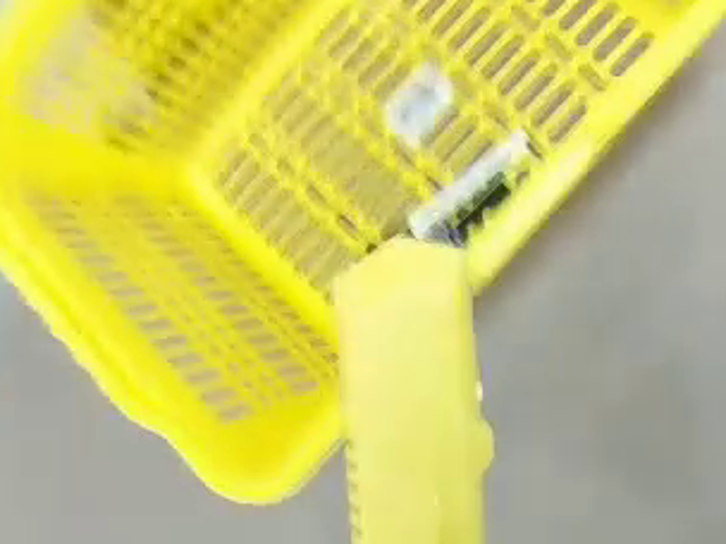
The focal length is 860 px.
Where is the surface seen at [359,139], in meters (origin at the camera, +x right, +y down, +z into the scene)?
(-0.003, -0.083, 0.533)

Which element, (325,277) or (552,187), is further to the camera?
(325,277)

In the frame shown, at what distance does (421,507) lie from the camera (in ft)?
0.508

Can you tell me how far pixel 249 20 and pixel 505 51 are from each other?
15.6cm

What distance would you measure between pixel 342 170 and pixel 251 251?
0.078m

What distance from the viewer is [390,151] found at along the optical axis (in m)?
0.527

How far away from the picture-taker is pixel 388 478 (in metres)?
0.158

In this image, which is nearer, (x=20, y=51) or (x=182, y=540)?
(x=20, y=51)

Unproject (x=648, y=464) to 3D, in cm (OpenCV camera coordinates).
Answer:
(16.7, 11.0, 47.6)

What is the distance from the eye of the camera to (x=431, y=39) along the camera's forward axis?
1.715 ft

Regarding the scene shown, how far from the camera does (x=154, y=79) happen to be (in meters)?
0.501

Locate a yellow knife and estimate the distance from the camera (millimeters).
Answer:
(421, 530), 153 millimeters

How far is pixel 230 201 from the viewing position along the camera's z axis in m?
0.557

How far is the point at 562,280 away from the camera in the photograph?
495mm

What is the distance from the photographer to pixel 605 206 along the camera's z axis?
0.489 meters

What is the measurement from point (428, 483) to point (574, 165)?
0.192 metres

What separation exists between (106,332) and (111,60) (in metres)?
0.173
